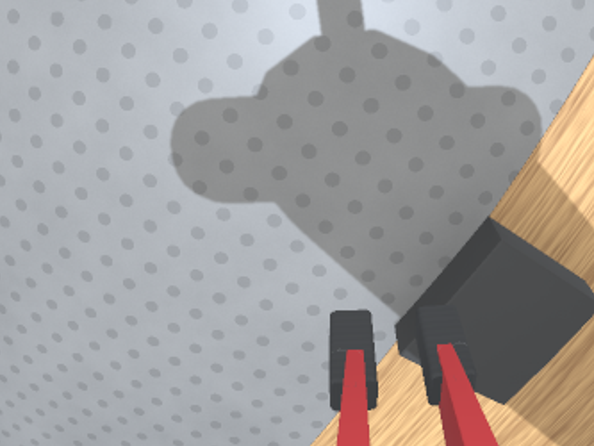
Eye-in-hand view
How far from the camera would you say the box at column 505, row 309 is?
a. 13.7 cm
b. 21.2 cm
b. 21.2 cm
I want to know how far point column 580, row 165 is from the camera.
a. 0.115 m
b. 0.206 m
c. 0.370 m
b. 0.206 m
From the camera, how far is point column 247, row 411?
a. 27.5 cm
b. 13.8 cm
a. 27.5 cm
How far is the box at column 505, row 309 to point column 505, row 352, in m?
0.023 m
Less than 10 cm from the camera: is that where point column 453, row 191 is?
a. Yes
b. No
b. No
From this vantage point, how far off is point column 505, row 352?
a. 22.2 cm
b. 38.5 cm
a. 22.2 cm
